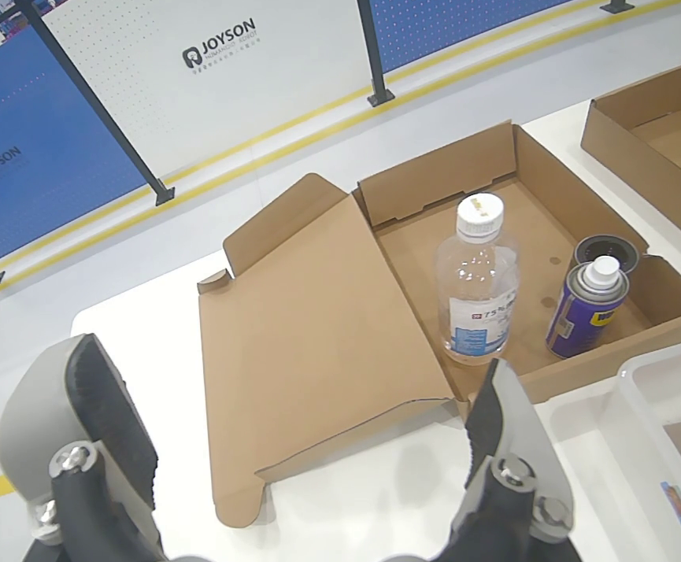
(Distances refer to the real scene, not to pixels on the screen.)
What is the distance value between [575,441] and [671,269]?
17.0 cm

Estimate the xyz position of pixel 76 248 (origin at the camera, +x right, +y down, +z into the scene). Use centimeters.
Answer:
(-171.9, -23.4, 232.0)

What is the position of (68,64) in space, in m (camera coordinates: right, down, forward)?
(-1.367, -1.113, 1.870)

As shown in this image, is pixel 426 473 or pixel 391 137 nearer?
pixel 426 473

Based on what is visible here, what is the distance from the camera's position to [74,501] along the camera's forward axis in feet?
0.216

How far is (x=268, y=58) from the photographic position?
2.173 meters

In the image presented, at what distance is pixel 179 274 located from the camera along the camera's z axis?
608mm

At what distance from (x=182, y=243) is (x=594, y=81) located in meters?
2.192

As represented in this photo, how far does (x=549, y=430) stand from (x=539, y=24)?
9.306 ft

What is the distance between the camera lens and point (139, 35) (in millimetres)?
1912

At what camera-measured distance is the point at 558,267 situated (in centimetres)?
44.7

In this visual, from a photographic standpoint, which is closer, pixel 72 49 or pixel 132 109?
pixel 72 49

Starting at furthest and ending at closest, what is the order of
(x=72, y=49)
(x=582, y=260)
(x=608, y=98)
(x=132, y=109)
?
(x=132, y=109), (x=72, y=49), (x=608, y=98), (x=582, y=260)

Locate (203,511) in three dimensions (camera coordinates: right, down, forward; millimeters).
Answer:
(-144, 243, 356)

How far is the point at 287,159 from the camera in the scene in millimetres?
2257

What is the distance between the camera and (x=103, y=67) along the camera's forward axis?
1943mm

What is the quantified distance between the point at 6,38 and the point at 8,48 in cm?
4.4

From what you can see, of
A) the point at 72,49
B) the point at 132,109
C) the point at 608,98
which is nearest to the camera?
the point at 608,98

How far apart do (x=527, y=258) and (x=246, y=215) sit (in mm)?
1757

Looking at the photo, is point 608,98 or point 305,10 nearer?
point 608,98

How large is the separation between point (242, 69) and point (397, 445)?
230.8 centimetres

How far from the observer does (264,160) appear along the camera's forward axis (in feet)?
7.594

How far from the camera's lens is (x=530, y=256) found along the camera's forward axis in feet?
1.528
